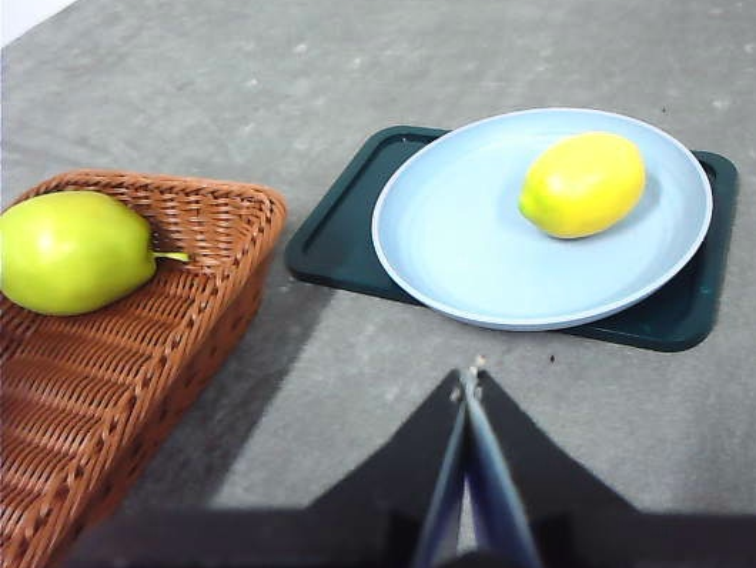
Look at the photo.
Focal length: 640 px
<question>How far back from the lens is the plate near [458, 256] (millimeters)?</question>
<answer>about 391 millimeters</answer>
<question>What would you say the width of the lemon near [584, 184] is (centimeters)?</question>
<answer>about 6.9 centimeters</answer>
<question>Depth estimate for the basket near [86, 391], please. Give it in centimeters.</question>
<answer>about 35.9 centimeters</answer>
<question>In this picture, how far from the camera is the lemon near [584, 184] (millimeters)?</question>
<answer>about 348 millimeters</answer>
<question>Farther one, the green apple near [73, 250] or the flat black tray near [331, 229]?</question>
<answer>the flat black tray</answer>
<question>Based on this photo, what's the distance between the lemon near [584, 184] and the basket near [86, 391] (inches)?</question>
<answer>about 11.7 inches</answer>
